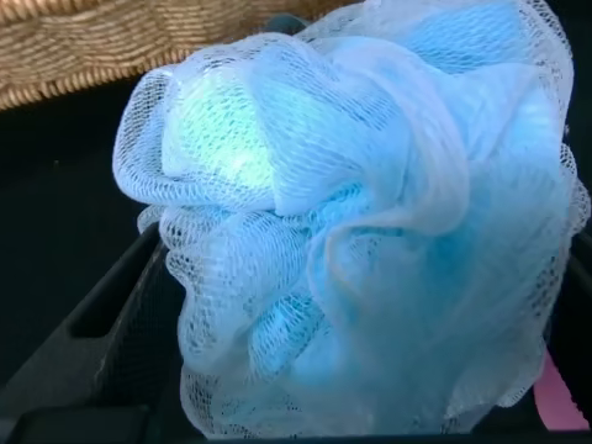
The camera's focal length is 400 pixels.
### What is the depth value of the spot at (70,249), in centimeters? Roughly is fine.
It's 17 cm away.

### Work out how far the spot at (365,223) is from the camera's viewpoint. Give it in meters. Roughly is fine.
Approximately 0.07 m.

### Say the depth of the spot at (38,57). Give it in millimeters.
Approximately 136 mm.

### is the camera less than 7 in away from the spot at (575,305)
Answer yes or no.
yes

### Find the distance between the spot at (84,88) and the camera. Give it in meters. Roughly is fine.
Somewhere near 0.17 m.

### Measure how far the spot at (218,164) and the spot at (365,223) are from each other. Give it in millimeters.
31 mm or so.

